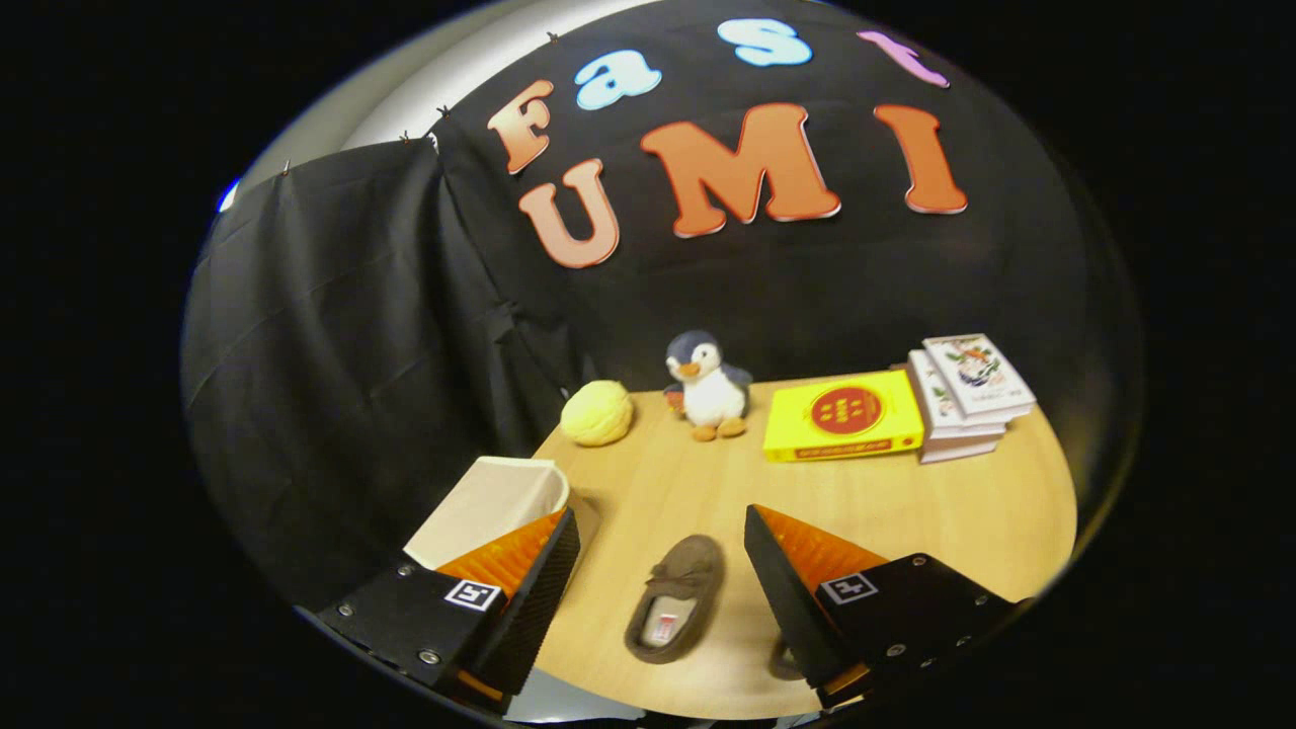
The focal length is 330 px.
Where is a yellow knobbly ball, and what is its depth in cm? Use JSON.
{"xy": [597, 411], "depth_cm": 70.4}
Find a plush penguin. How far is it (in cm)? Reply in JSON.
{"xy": [708, 387], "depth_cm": 62.9}
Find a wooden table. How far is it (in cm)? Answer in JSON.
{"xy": [911, 506], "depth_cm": 35.3}
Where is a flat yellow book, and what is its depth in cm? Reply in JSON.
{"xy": [843, 414], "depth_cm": 52.3}
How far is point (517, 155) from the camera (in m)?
0.666
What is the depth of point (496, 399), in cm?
107.7
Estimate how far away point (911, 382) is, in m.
0.518
